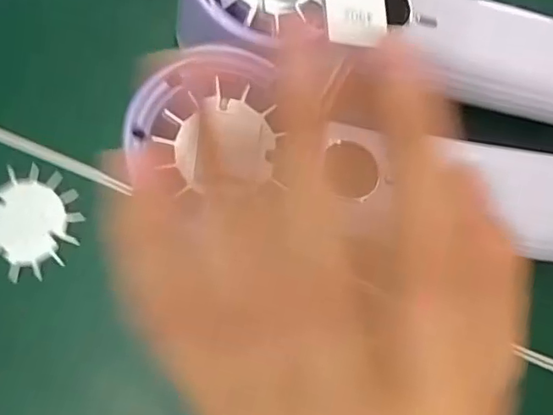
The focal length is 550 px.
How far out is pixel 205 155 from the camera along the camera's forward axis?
0.18 meters

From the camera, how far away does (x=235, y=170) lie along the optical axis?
0.18 metres

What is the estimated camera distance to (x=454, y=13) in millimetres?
211

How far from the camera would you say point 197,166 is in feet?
0.59

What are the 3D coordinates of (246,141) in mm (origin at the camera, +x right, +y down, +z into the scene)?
(-10, -22, 183)

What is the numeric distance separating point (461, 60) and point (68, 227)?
0.551ft

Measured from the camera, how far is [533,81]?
216 mm

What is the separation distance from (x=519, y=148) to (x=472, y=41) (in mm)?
46

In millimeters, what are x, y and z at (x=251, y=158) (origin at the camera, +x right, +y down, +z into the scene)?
(-9, -16, 183)

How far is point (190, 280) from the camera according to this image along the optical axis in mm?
168

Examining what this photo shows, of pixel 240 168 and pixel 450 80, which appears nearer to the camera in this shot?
pixel 240 168

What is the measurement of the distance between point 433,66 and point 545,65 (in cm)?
4.7

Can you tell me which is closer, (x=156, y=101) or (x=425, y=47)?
(x=156, y=101)

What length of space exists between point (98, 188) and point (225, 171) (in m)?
0.07

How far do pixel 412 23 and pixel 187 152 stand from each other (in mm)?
99

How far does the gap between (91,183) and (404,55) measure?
0.14 meters

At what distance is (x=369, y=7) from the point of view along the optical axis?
0.18m

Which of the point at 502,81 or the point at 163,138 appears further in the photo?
the point at 502,81

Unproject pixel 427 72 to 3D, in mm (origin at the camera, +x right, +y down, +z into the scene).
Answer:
(57, -51, 208)

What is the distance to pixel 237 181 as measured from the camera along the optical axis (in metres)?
0.18

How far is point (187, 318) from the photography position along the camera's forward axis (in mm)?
163
